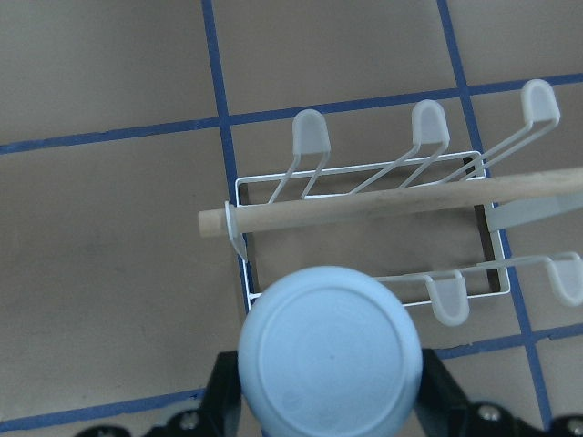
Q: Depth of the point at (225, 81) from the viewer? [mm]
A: 405 mm
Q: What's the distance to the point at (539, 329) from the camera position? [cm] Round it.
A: 38 cm
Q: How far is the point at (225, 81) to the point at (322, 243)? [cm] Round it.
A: 18 cm
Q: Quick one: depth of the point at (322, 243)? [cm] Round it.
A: 38 cm
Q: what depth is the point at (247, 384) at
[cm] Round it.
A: 13 cm
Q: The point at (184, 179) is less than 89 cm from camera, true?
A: yes
